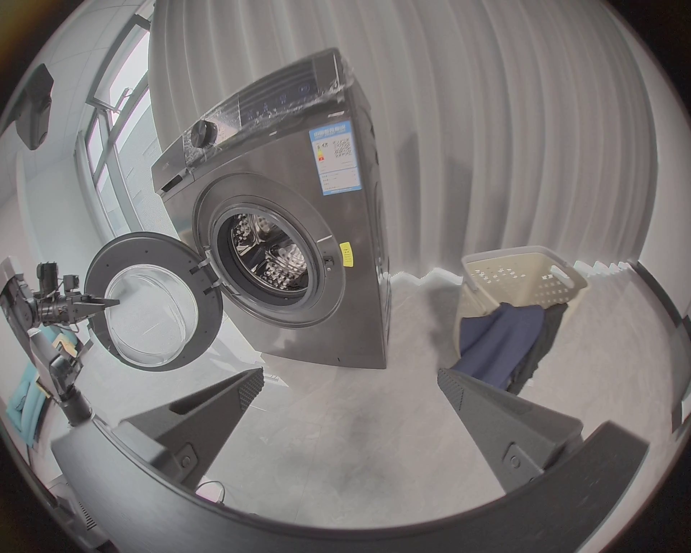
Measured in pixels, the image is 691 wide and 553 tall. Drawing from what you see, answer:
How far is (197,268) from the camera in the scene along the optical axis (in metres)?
0.455

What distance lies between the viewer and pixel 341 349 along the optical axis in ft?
1.919

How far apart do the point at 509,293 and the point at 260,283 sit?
92.8 centimetres

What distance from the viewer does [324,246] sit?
38.0cm

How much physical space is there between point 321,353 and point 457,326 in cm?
49.4

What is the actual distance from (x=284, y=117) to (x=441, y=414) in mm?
822

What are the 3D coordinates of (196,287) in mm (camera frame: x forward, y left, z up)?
(464, 446, -34)

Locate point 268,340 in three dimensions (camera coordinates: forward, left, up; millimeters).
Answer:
(677, 303, -252)

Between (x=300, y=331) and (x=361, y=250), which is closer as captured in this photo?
(x=361, y=250)

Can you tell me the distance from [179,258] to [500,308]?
31.86 inches

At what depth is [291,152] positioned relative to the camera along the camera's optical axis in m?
0.273

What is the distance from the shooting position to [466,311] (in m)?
0.494

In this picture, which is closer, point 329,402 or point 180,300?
point 180,300

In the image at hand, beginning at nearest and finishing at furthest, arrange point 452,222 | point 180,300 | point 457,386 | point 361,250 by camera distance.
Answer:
point 457,386, point 361,250, point 180,300, point 452,222

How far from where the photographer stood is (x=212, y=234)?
0.430m

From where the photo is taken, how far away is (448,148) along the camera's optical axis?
653 millimetres

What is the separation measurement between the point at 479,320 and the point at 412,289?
0.599 metres

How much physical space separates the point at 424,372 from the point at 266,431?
594 millimetres

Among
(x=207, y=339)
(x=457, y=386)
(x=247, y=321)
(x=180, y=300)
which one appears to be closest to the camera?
(x=457, y=386)

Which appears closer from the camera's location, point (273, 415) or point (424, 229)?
point (273, 415)

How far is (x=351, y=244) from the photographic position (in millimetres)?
357

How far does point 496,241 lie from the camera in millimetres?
763

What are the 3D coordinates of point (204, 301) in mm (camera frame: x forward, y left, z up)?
(491, 437, -78)
